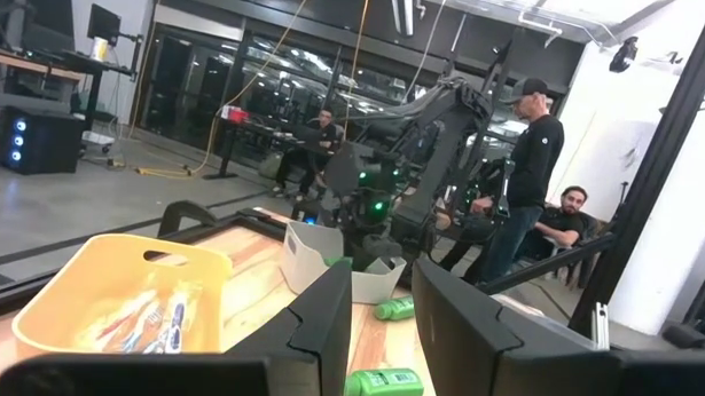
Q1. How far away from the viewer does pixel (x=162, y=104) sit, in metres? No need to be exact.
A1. 4.80 m.

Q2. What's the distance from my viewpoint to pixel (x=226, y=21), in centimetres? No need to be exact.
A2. 449 cm.

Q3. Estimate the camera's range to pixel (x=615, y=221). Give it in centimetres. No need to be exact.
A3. 68 cm.

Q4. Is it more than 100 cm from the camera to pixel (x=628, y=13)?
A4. Yes.

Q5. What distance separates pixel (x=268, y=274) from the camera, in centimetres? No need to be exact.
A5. 63 cm.

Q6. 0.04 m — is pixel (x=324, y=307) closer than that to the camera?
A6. No.

